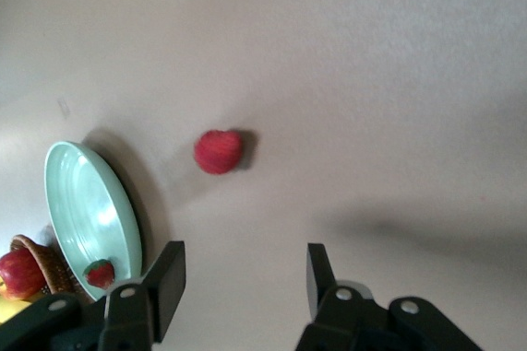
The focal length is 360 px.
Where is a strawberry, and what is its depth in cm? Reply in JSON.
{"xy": [99, 273], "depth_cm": 40.8}
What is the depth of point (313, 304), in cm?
13.1
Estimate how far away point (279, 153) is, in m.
0.23
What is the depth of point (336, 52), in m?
0.19
